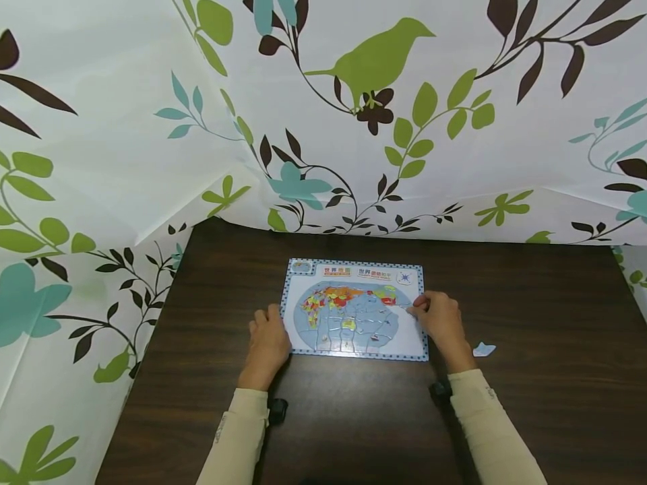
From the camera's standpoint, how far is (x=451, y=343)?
0.48 meters

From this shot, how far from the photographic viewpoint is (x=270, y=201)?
650mm

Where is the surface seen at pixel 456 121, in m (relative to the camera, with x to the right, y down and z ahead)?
(0.152, -0.154, 0.343)

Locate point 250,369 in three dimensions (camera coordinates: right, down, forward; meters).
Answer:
(-0.113, 0.221, 0.494)

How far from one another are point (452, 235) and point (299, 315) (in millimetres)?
382

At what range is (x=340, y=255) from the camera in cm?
71.3

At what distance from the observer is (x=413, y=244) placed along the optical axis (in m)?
0.73

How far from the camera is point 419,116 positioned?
337mm

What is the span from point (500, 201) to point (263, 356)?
505mm

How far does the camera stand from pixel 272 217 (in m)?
0.69

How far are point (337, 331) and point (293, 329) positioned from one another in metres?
0.09

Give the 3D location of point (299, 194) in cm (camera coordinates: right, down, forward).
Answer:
(-3.9, -8.6, 51.0)

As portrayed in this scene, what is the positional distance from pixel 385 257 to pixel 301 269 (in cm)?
19.6

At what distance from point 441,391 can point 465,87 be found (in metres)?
0.50

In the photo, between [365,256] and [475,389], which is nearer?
[475,389]

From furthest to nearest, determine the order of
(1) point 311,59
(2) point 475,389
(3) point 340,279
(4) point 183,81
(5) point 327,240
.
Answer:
(5) point 327,240 > (3) point 340,279 > (2) point 475,389 > (4) point 183,81 > (1) point 311,59

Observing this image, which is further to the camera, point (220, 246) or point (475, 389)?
point (220, 246)

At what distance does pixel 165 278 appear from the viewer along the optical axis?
0.68 m

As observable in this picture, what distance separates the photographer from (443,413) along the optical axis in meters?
0.53

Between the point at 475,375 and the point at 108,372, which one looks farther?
the point at 108,372

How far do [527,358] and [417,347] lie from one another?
0.21 m

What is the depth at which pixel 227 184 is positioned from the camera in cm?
56.8

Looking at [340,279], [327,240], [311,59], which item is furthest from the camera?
[327,240]
